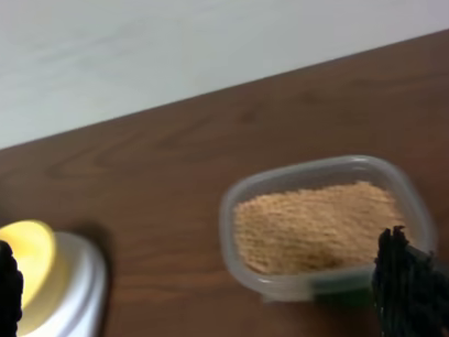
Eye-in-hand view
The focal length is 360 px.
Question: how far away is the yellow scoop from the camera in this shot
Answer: The camera is 38.2 cm from the yellow scoop.

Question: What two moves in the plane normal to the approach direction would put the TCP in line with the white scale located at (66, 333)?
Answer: 11.9 cm to the left and 23.1 cm down in the gripper's frame.

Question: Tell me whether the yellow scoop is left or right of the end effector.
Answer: It's left for the yellow scoop.

